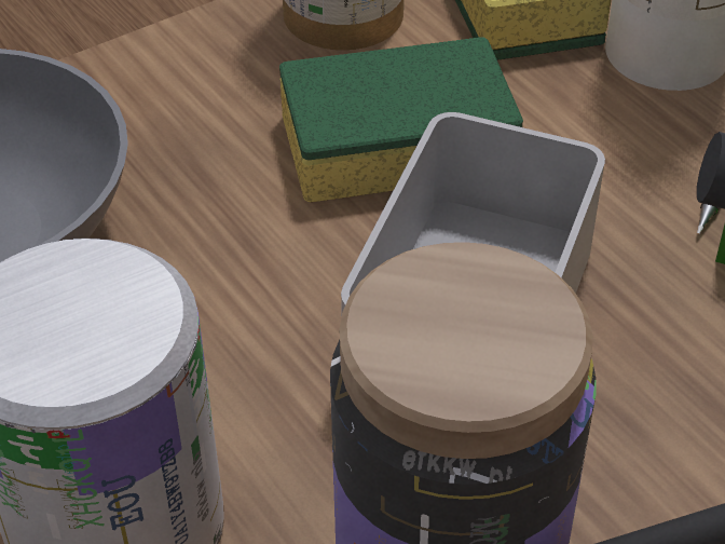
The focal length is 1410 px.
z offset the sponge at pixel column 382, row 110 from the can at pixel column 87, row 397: 209 millimeters
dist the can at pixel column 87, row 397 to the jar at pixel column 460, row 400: 107 millimeters
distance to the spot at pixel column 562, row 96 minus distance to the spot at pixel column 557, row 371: 294 millimeters
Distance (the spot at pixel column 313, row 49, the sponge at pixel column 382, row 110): 95 millimeters
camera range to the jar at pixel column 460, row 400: 359 millimeters
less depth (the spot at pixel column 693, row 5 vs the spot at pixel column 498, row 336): the spot at pixel column 498, row 336
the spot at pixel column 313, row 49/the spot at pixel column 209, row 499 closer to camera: the spot at pixel column 209, row 499
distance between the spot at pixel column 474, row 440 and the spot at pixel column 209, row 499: 135 millimeters
